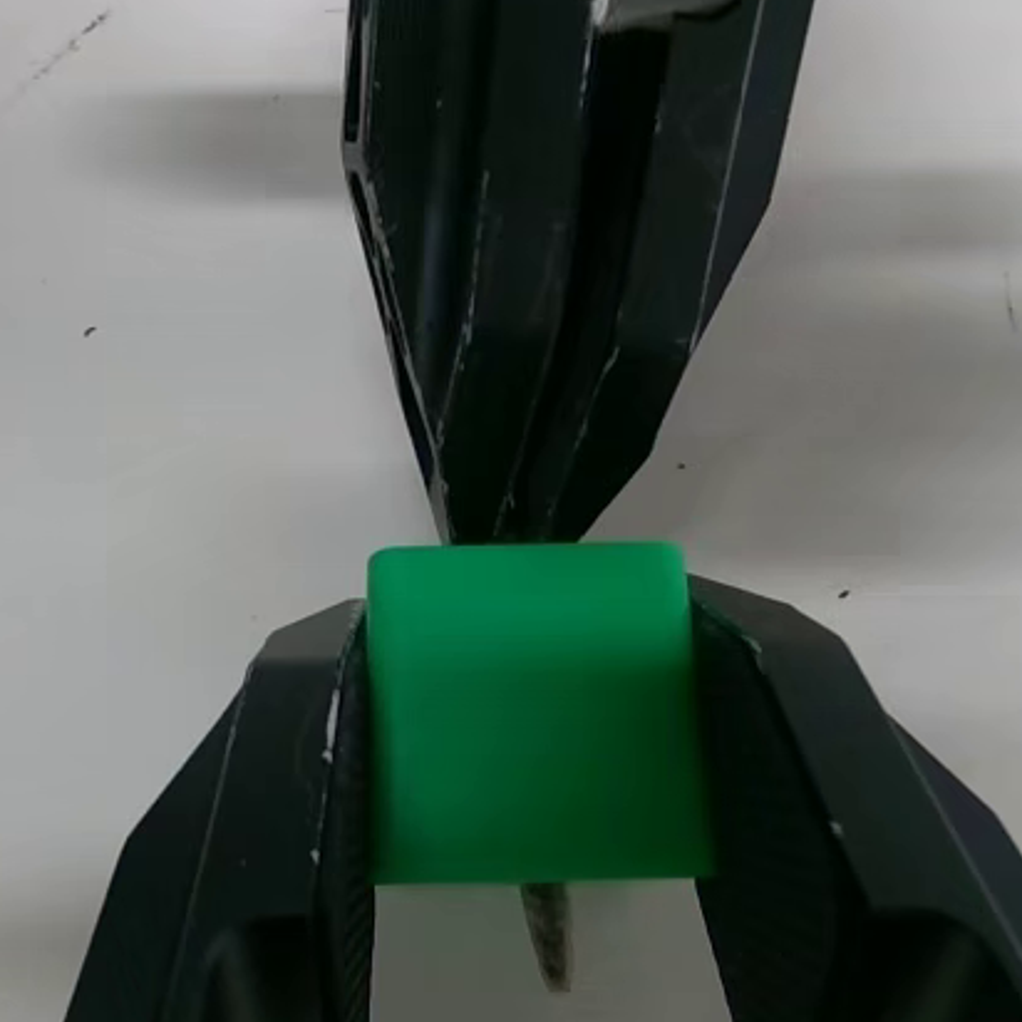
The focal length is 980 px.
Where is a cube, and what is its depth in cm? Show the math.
Position in the image: (537, 705)
Edges: (533, 545), (544, 883)
Size in the image = √((544 - 533)² + (883 - 545)²) = 338 px
Actual size ≈ 2.8 cm
Depth = focal length × actual size / size in the image = 980 × 2.8 / 338 = 8.1 cm
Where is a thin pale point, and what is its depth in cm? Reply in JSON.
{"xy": [546, 926], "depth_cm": 8.6}
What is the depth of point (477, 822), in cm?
7.6
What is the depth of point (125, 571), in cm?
11.2
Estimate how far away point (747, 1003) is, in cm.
7.3
